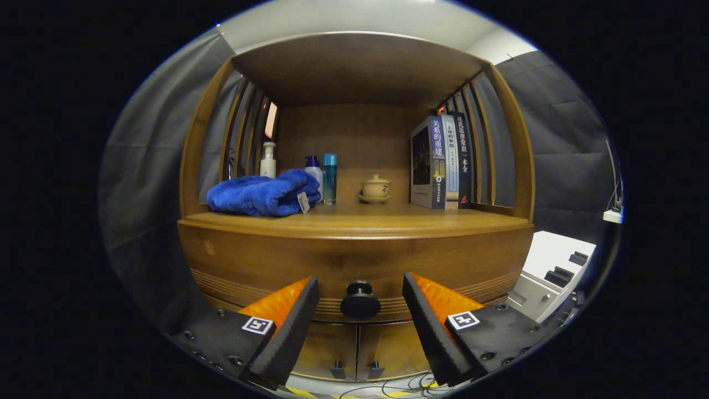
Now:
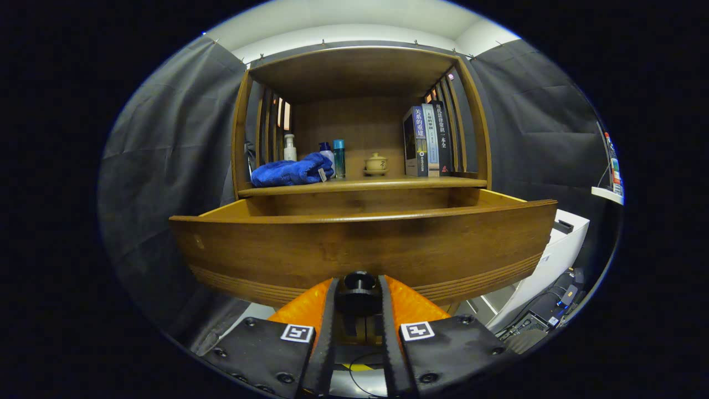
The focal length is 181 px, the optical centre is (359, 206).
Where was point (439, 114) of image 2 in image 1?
[461, 129]
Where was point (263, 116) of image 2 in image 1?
[236, 115]
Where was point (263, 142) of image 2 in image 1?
[232, 150]
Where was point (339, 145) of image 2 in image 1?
[330, 161]
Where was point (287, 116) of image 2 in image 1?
[271, 119]
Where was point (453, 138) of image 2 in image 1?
[478, 160]
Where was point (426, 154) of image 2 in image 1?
[444, 179]
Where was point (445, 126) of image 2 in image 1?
[467, 144]
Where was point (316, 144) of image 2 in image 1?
[302, 158]
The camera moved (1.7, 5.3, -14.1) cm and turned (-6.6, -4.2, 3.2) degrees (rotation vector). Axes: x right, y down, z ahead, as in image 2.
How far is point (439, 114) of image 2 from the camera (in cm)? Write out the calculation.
In image 1: (461, 129)
Lens distortion: too large to triangulate
Depth by eye ≈ 45.6 cm
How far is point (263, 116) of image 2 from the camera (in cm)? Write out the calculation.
In image 1: (236, 115)
Lens distortion: too large to triangulate
Depth by eye ≈ 43.3 cm
